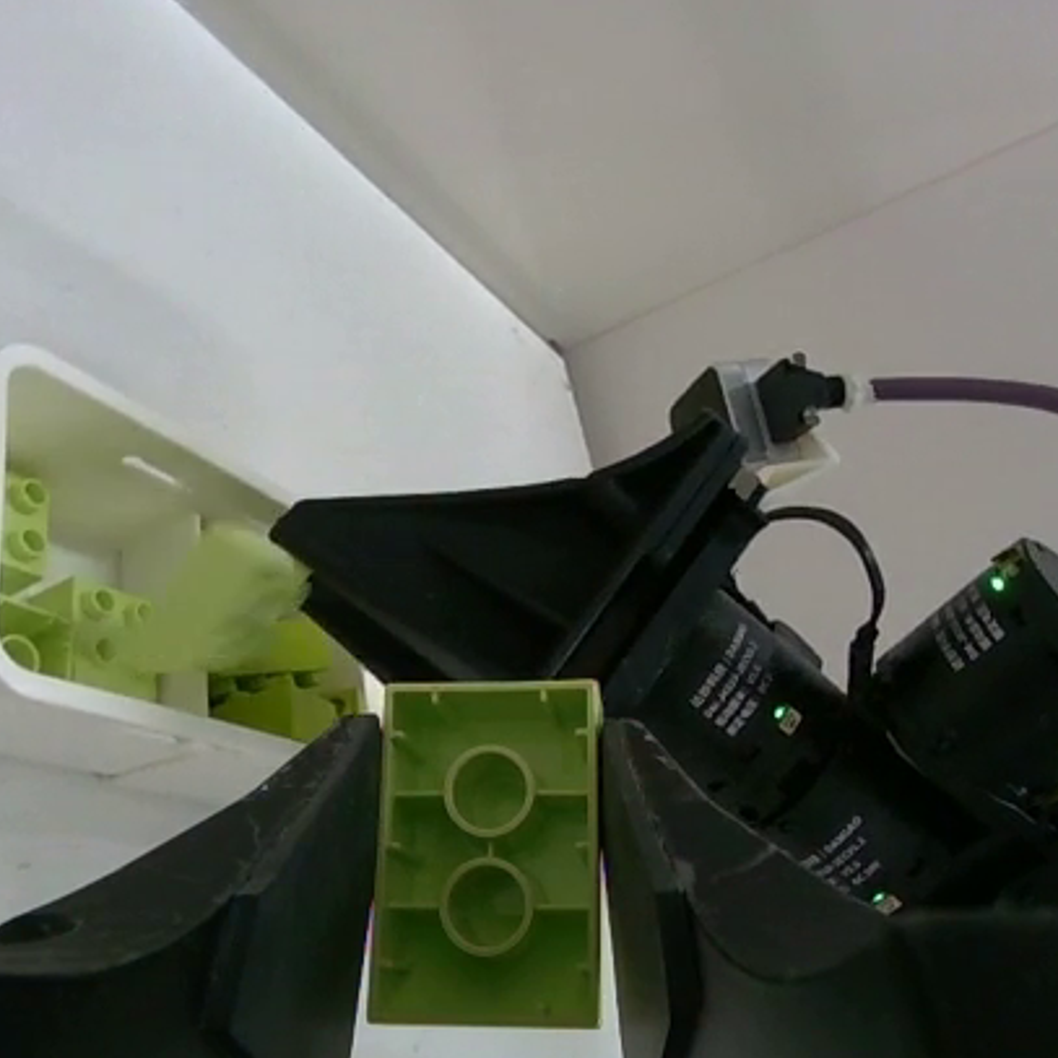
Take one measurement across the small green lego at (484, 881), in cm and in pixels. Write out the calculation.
Physical span ≈ 4.7 cm
Edge pixels: (484, 684), (484, 1022)
Apparent span = 1022 - 684 = 338 px
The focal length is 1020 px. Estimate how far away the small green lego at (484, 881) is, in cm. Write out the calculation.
Depth = focal length * physical span / apparent span = 1020 * 4.7 / 338 = 14.2 cm
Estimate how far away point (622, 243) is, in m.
0.861
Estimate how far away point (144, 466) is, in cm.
31.1
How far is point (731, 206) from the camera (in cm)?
84.3
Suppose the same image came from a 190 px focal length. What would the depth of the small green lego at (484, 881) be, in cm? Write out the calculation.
Depth = focal length * physical span / apparent span = 190 * 4.7 / 338 = 2.6 cm
